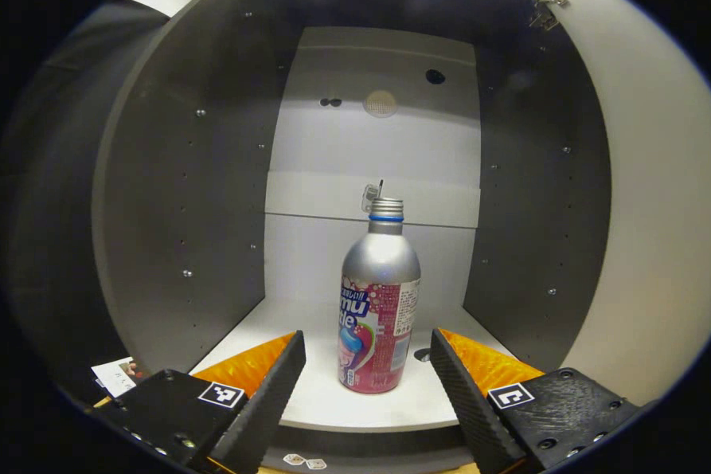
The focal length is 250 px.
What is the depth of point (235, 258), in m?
0.273
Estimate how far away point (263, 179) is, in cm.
34.5
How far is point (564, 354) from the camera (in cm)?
15.1
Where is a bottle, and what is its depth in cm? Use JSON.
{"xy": [380, 287], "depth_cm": 16.4}
